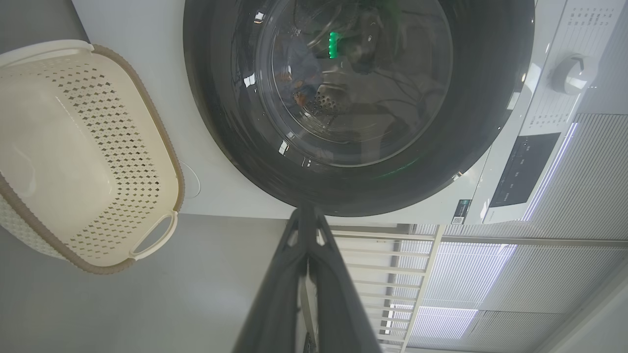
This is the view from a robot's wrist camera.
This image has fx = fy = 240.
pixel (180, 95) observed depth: 40.5 cm
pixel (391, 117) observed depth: 38.7 cm
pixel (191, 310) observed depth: 67.1 cm
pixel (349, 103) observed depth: 40.1 cm
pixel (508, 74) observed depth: 27.2 cm
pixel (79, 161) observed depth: 39.1 cm
